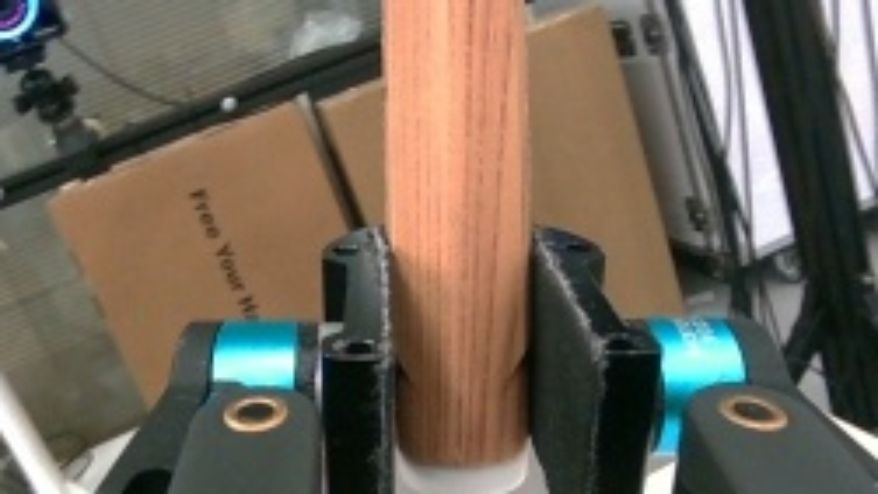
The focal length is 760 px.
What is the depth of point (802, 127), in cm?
118.3
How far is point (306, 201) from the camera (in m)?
1.848
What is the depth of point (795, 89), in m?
1.169
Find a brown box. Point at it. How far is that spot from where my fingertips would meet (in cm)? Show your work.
Where the fingertips would meet: at (439, 309), depth ≈ 11.2 cm
Brown box: at (201, 225), depth ≈ 181.7 cm
Forward = object depth − fingertip depth = 181.7 − 11.2 = 170.5 cm
Right of the fingertips ≈ -43.3 cm
Down from the fingertips ≈ -9.8 cm
Distance = √(forward² + right² + down²) = √(170.5² + (-43.3)² + (-9.8)²) = 176.2 cm
